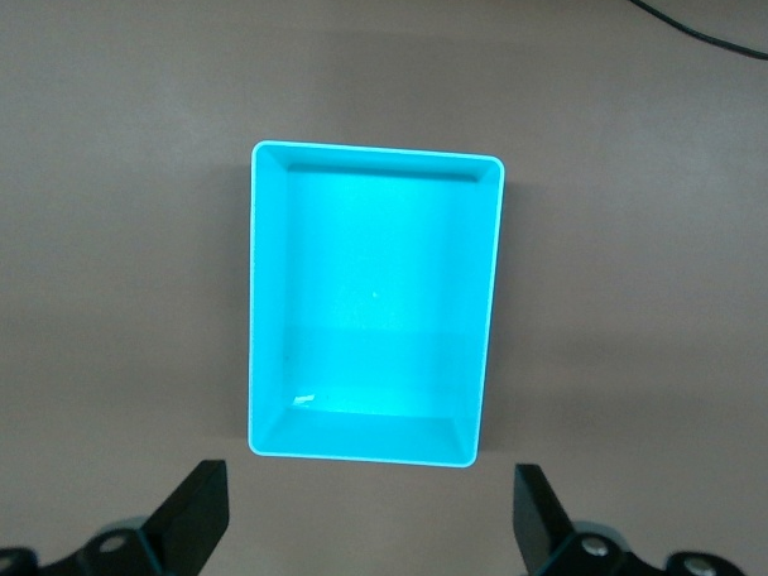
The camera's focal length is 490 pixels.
Operator: Is the cyan bin near <377, 153> beyond where the jaws end up after a 62 centimeters advance along their pointing direction? (Y/N)
Robot: N.
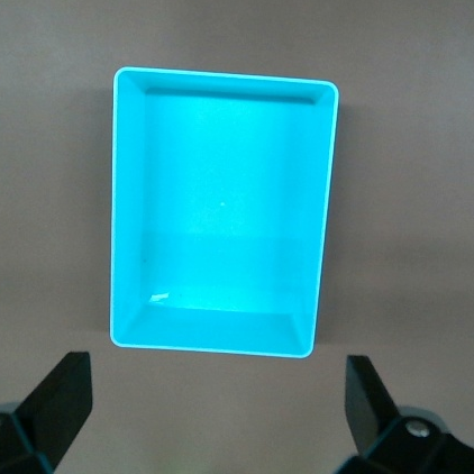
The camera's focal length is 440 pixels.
Operator: Is the bin near <220, 217> beyond where the jaws end up after a 100 centimeters advance along their pointing direction? (Y/N)
Robot: N.
